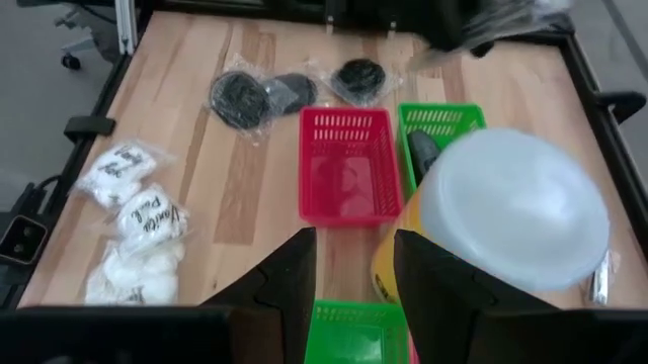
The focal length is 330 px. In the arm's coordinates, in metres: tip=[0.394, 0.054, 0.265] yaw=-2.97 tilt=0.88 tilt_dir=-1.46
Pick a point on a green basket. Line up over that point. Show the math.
Green basket: at (358, 330)
Where the gripper would land: (315, 328)
Gap right in the image ≈ 0.046 m
Gap up in the image ≈ -0.002 m
Image right, in the arm's axes = (cos(yaw), sin(yaw)) = (cos(-2.97), sin(-2.97)) = (-0.985, -0.171)
Image up, in the arm's axes = (-sin(yaw), cos(yaw)) = (0.171, -0.985)
Move = gap right × image right + gap up × image up = 0.046 × (-0.985, -0.171) + (-0.002) × (0.171, -0.985) = (-0.046, -0.006) m
New position = tip + move = (0.394, 0.054) + (-0.046, -0.006) = (0.348, 0.048) m
Distance to move = √((-0.046)² + (-0.006)²) = 0.046 m
Lined up before the move (within 0.02 m)? 0.046 ≥ 0.02, so no
